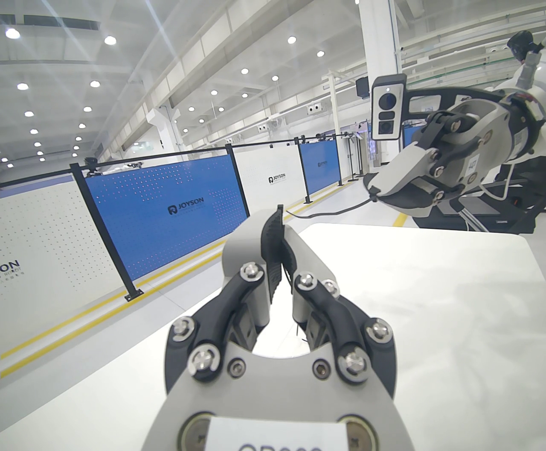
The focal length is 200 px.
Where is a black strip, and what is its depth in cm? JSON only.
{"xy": [76, 171], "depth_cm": 150.7}
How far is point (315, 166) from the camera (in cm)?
380.8
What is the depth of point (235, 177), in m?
2.607
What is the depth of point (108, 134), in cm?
534.6
